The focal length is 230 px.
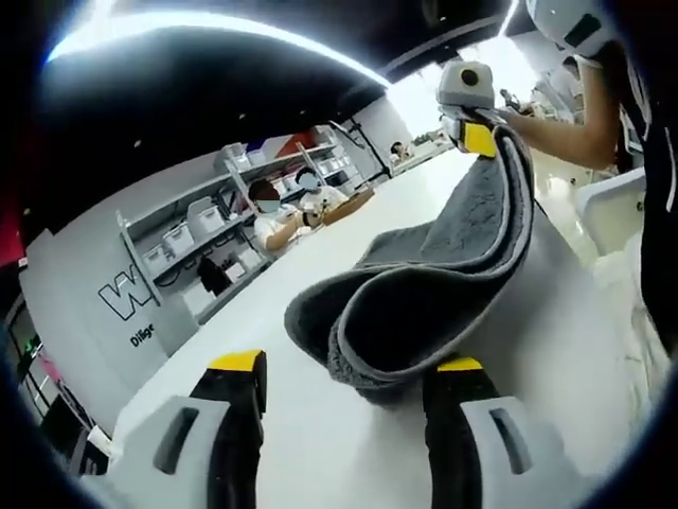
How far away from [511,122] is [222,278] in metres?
2.734

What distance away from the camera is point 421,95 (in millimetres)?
4391

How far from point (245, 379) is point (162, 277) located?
283.2 centimetres

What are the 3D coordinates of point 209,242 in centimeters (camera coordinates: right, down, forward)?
(-172.2, -14.9, 251.7)

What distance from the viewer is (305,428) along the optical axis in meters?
0.158

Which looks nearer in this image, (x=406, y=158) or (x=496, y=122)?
(x=496, y=122)

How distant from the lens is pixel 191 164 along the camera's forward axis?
8.604ft

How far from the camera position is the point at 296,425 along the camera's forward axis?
16.6cm

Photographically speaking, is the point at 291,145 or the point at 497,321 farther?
the point at 291,145

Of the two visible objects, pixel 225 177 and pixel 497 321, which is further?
pixel 225 177

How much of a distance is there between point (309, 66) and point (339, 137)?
286.4cm

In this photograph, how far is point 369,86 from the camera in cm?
439.7

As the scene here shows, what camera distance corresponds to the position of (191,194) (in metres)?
2.033

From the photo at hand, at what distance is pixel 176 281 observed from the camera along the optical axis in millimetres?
2118

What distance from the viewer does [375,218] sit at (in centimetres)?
77.7

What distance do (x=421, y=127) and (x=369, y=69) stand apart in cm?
236.7

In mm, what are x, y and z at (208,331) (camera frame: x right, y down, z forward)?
(-531, 304, 730)

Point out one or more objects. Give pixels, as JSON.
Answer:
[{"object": "white chair", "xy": [614, 207]}, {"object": "white table", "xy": [318, 451]}, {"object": "grey towel", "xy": [424, 281]}]
